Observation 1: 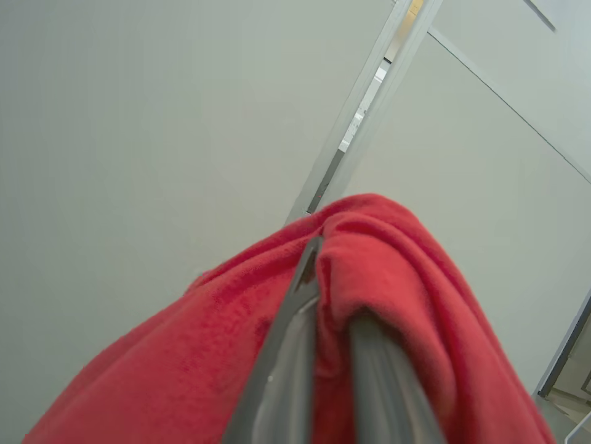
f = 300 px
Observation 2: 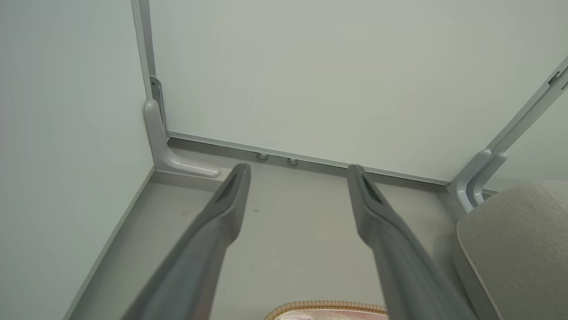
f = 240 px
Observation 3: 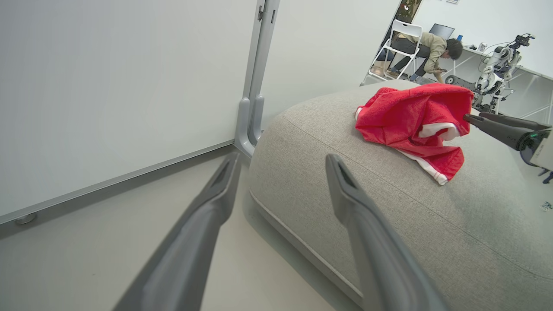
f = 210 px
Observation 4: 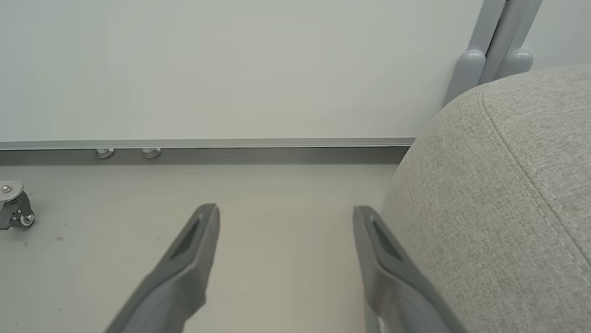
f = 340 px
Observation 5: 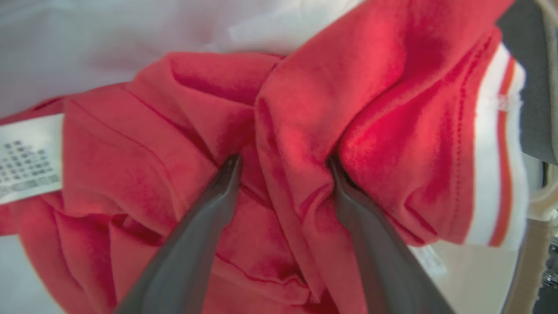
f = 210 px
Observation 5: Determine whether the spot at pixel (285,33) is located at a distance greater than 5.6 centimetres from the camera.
yes
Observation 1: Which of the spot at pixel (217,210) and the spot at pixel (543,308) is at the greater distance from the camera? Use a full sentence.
Between the spot at pixel (217,210) and the spot at pixel (543,308), the more distant from the lens is the spot at pixel (543,308).
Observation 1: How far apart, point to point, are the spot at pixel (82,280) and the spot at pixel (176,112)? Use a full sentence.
The distance of the spot at pixel (82,280) from the spot at pixel (176,112) is about 36.2 centimetres.
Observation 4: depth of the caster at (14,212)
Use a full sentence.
The camera is separated from the caster at (14,212) by 52.7 centimetres.
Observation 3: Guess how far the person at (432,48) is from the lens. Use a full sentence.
Looking through the camera, the person at (432,48) is about 272.2 centimetres away.
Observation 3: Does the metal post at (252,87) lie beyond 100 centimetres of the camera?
no
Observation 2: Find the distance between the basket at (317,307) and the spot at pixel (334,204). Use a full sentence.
Going straight from the basket at (317,307) to the spot at pixel (334,204) covers 38.6 centimetres.
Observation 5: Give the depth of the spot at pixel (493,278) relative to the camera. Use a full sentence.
The range from the camera to the spot at pixel (493,278) is 11.1 centimetres.
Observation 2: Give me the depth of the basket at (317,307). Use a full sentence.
The basket at (317,307) is at a depth of 37.2 centimetres.
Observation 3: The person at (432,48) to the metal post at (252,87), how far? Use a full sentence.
The person at (432,48) and the metal post at (252,87) are 313.7 centimetres apart.
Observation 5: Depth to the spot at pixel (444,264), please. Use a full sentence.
The spot at pixel (444,264) is at a depth of 13.2 centimetres.
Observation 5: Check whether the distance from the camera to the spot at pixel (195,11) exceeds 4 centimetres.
yes
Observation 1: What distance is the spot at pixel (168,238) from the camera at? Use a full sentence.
The scene depth at the spot at pixel (168,238) is 61.6 centimetres.
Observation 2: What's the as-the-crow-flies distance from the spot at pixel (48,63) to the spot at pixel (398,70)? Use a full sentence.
The 3D distance between the spot at pixel (48,63) and the spot at pixel (398,70) comes to 61.6 centimetres.
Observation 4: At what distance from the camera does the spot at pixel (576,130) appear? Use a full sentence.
The distance from the camera to the spot at pixel (576,130) is 19.9 centimetres.
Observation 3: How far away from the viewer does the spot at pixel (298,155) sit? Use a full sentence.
Along the camera's viewing axis, the spot at pixel (298,155) is 41.0 centimetres out.
